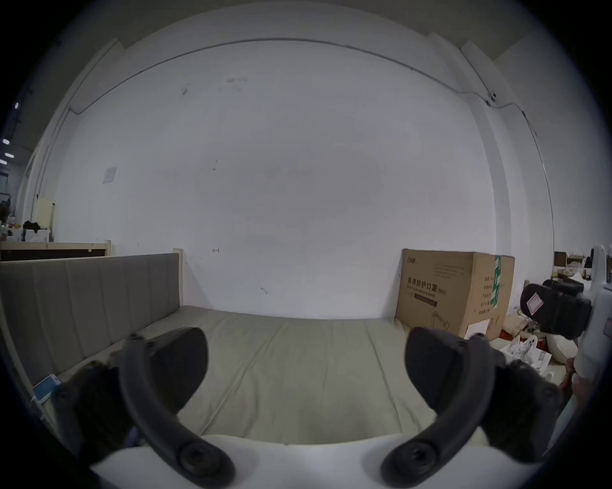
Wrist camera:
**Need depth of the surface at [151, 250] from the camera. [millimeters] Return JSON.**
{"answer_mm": 1018}

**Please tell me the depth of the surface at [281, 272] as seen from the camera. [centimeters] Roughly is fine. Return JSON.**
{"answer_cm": 111}

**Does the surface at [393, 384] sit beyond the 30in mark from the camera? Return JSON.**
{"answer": false}

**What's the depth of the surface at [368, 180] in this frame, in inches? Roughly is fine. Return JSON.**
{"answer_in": 45}

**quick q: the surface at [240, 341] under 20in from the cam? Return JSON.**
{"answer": false}

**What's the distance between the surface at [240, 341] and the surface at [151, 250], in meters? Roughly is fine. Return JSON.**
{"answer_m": 0.98}

